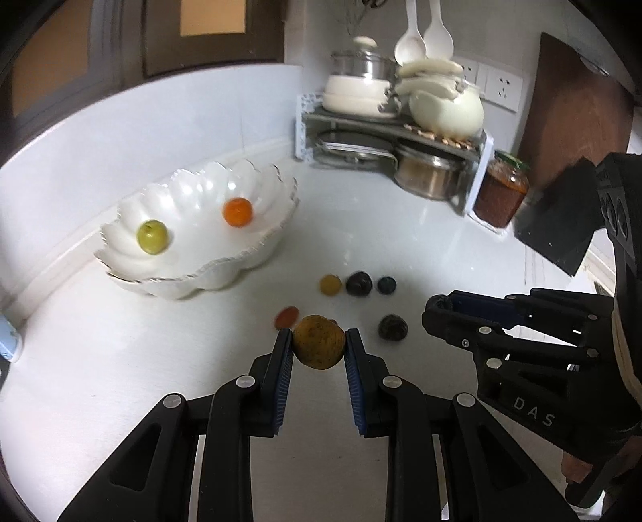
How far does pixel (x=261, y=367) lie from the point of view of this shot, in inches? 3.5
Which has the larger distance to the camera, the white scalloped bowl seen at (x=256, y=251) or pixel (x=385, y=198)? pixel (x=385, y=198)
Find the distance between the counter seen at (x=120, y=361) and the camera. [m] 0.190
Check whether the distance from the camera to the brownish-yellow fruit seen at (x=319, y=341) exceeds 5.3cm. yes
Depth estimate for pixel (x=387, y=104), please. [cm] 39.1
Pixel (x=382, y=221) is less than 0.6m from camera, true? yes
